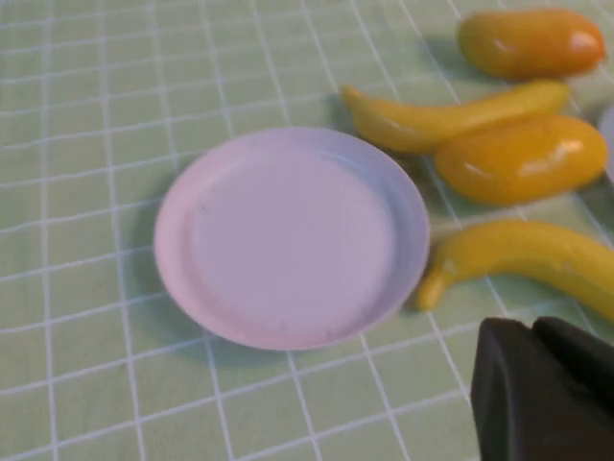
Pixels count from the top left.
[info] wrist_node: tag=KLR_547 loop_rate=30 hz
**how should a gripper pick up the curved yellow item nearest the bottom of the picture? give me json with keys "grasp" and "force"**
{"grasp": "close the jaws across the middle of its body, on either side of its narrow width", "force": "gentle"}

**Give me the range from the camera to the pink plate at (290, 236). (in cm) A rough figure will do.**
42

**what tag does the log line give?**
the tag is KLR_547

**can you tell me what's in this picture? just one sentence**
an empty pink plate sits on a green cloth with a white grid pattern, with several yellow and orange fruit-like items to its right and a dark gripper part at the bottom right corner.

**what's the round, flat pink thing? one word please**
plate

